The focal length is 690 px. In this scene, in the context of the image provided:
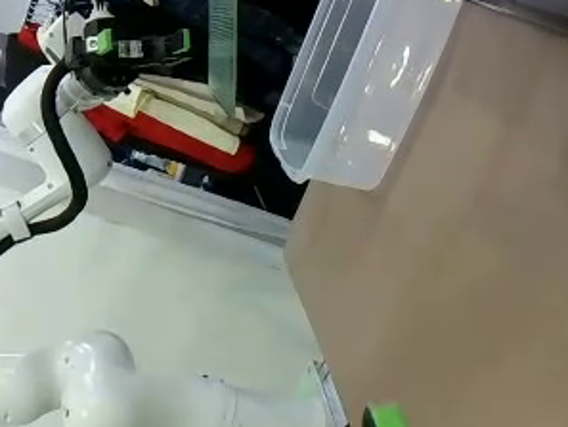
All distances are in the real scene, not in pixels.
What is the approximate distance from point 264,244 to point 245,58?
612 mm

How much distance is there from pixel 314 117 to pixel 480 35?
29.1 centimetres

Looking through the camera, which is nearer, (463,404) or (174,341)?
(463,404)

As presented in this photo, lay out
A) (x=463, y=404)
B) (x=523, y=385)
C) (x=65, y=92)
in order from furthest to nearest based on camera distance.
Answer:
(x=65, y=92) → (x=463, y=404) → (x=523, y=385)

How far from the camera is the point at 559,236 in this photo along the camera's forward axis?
0.49m

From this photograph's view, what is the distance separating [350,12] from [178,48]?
0.24 metres

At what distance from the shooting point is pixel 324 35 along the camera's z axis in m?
0.88

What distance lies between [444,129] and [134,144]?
1.69m

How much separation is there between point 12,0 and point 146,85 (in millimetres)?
4801

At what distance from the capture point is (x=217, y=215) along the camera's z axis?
2319 millimetres

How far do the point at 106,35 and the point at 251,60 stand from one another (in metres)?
1.29

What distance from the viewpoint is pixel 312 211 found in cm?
100.1

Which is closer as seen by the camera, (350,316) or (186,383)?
(350,316)

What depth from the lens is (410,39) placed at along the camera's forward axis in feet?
2.38

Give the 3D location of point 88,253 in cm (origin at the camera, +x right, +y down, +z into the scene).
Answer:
(-56.9, 11.8, 196.5)

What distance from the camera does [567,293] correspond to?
0.46 metres

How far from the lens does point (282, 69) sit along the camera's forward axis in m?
2.00

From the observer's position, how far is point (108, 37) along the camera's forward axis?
71.9cm

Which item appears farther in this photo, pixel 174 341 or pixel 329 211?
pixel 174 341

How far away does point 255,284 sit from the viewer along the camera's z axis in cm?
210.3

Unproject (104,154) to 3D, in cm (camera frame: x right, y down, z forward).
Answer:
(-24.8, -8.4, 93.6)

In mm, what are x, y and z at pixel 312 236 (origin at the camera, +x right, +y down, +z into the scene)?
(41, 32, 971)

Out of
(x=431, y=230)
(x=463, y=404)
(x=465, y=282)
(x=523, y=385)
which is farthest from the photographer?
(x=431, y=230)
